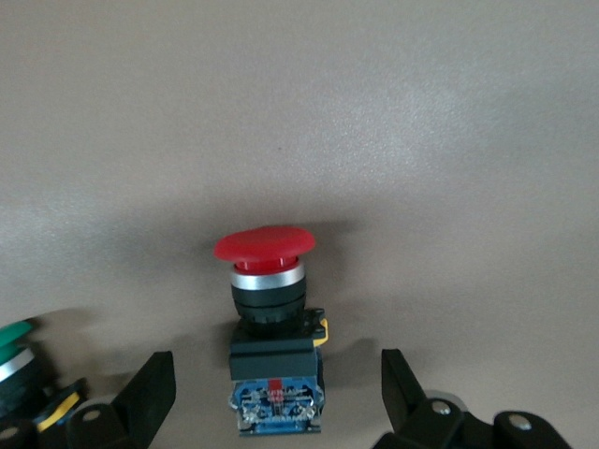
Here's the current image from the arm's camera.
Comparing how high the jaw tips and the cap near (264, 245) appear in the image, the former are lower.
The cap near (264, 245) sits 2 inches from the gripper's fingertips.
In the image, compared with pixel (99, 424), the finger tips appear higher.
